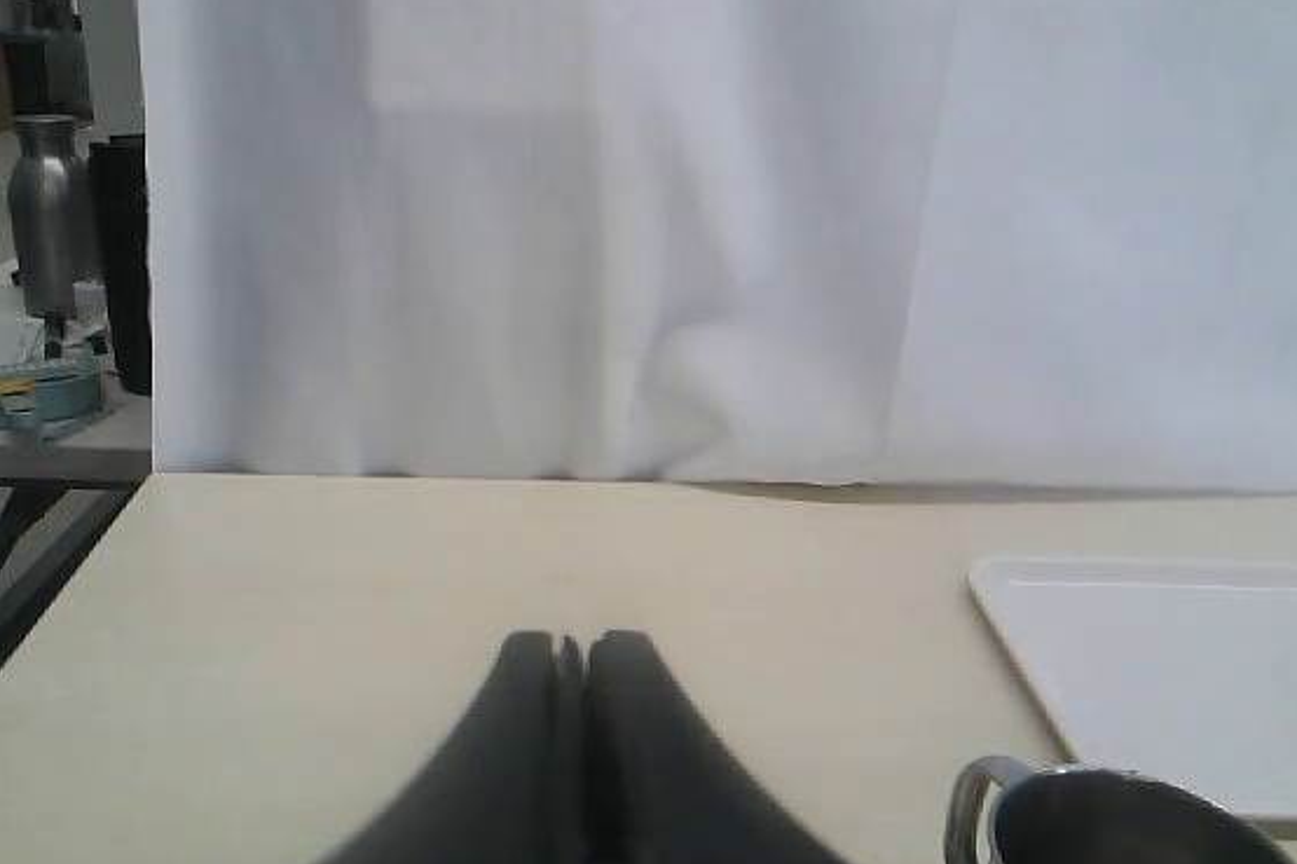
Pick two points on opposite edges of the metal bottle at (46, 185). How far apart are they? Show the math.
Actual span: about 17.3 cm
Endpoints: (37, 115), (65, 312)
Apparent span = sqrt((65 - 37)^2 + (312 - 115)^2) = 199 px
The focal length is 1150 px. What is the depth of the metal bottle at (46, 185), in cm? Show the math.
Depth = focal length * actual span / apparent span = 1150 * 17.3 / 199 = 100.0 cm
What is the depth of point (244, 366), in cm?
68.1
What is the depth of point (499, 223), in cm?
63.8
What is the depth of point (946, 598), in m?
0.590
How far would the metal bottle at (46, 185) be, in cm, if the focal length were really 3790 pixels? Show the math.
Depth = focal length * actual span / apparent span = 3790 * 17.3 / 199 = 329.5 cm
